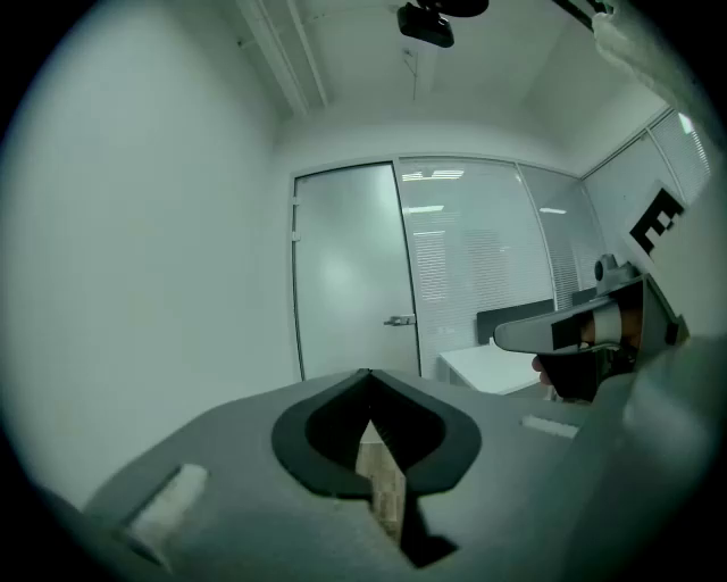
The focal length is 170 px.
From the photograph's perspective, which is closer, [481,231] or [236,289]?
[236,289]

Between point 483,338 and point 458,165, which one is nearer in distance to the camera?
point 483,338

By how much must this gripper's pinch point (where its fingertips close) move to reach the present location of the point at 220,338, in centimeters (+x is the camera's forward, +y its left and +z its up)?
(66.1, 80.4, -22.7)

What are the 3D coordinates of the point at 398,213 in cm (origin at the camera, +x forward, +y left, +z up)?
(121.2, -25.4, 56.1)

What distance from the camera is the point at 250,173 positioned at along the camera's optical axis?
1.089 m

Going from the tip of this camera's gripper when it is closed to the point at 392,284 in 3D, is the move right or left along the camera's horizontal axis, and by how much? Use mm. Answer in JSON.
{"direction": "right", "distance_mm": 185}

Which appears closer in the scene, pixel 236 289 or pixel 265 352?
pixel 236 289

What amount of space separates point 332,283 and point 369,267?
28.9cm

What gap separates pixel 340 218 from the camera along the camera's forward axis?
49.57 inches

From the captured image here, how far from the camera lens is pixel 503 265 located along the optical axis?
3.499 feet

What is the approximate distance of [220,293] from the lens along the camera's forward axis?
819 millimetres

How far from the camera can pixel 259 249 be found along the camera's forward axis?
1.213 meters

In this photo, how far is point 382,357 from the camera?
1112 mm

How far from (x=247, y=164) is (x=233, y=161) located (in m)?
0.168

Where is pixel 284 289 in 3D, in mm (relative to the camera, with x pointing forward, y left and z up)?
(1205, 591, -11)

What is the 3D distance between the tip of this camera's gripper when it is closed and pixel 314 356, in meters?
1.205

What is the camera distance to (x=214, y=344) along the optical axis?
71.8cm

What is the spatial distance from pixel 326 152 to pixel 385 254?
1.140 metres

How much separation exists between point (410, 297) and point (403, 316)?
13.9cm

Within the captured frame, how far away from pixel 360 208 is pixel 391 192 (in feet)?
0.907

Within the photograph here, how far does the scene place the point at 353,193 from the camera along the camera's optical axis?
127.1 cm

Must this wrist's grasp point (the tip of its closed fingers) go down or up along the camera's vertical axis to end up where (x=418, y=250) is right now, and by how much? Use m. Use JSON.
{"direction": "up", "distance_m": 0.315}

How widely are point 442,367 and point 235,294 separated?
1426 mm

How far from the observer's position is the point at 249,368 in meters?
0.932

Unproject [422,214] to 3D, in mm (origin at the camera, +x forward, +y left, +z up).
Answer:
(1183, -429, 548)
